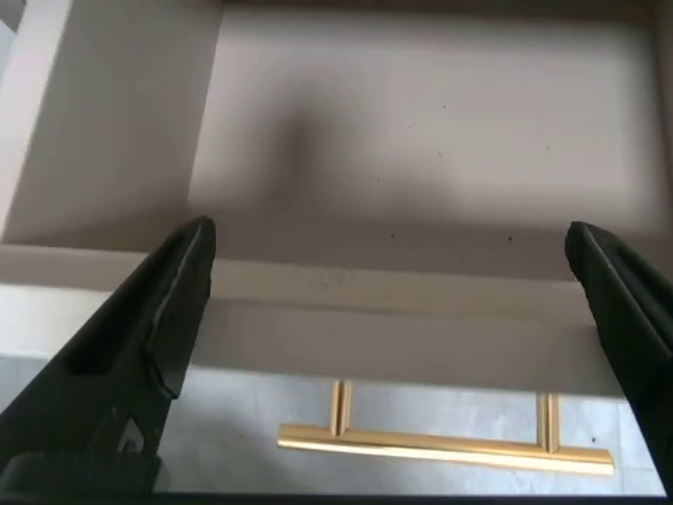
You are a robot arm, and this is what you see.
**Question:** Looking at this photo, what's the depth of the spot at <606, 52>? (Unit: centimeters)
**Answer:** about 28.4 centimeters

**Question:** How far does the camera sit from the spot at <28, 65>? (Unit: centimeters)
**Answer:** about 17.0 centimeters

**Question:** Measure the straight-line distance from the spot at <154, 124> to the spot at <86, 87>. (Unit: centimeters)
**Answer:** about 5.1 centimeters

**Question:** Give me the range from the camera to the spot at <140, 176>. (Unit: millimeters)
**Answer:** about 226 millimeters

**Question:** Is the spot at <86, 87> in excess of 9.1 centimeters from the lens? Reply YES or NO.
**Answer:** YES

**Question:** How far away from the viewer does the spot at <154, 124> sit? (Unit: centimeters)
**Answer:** about 23.5 centimeters

